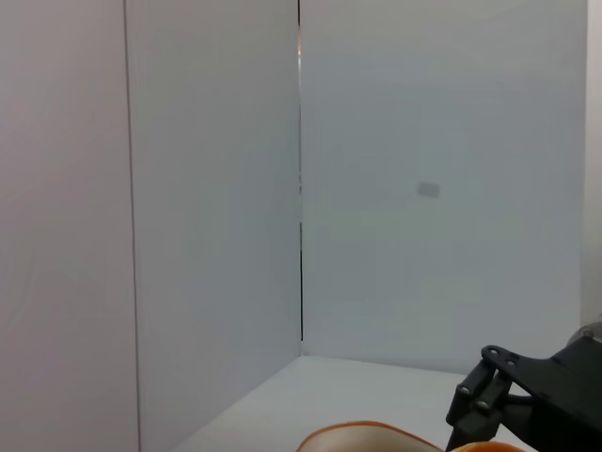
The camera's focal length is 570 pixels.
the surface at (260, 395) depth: 79.3 cm
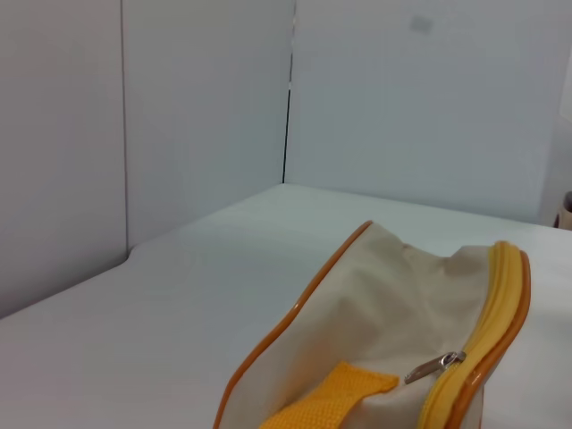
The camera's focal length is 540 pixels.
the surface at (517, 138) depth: 81.5 cm
